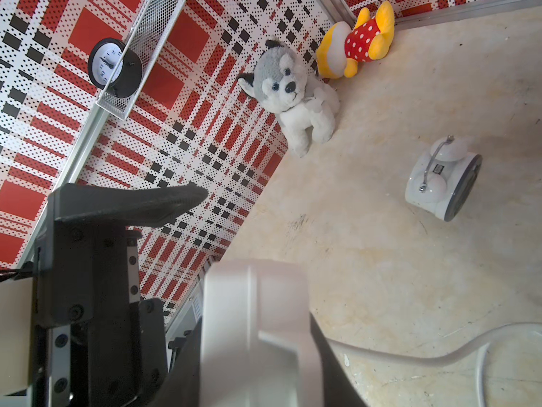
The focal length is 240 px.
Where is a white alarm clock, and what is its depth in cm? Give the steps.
Pixel: (107, 52)
Endpoints: (90, 54), (141, 79)
Span in the image = sqrt((141 - 90)^2 + (79 - 54)^2) = 57 px
Physical span ≈ 9.8 cm
Distance from the camera = focal length * physical span / span in the image = 240 * 9.8 / 57 = 41.3 cm
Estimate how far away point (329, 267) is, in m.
0.437
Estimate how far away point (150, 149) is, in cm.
59.5
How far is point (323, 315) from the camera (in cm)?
41.0
